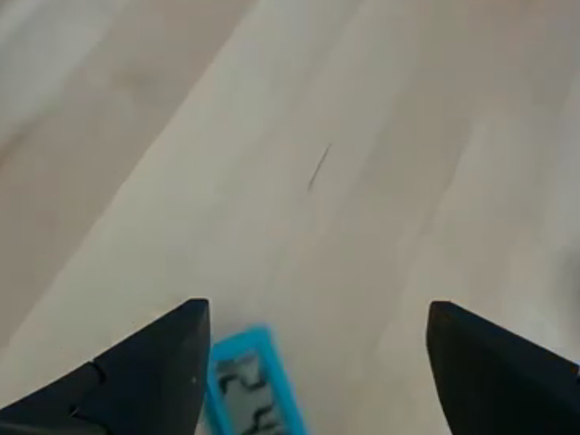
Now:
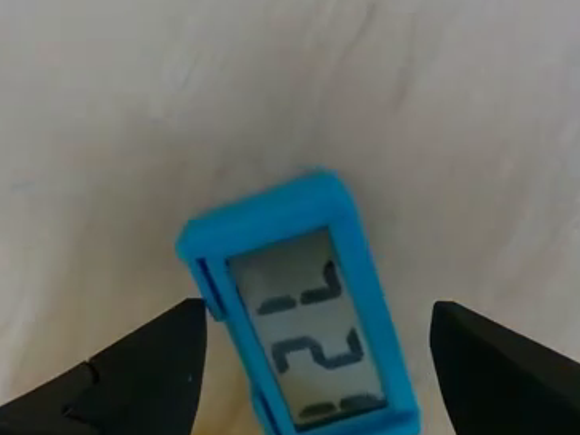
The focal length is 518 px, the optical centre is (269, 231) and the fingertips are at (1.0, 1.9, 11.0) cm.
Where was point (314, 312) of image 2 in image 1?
[252, 397]
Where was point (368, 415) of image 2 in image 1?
out of view
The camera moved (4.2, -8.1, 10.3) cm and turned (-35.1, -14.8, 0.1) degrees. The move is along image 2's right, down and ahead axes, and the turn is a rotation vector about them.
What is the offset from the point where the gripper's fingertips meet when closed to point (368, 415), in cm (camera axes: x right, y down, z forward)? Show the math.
In image 1: out of view, so can't triangulate
Estimated depth ≈ 12.3 cm
Right of the camera = (x − centre x) × depth / focal length = (368 − 269) × 12.3 / 518 = 2.4 cm
Down from the camera = (y − centre y) × depth / focal length = (415 − 231) × 12.3 / 518 = 4.4 cm
Offset = (right, down, depth) − fingertips = (2.4, 4.4, 12.3) − (1.0, 1.9, 11.0) = (1.4, 2.5, 1.3) cm
Between the fingers? no
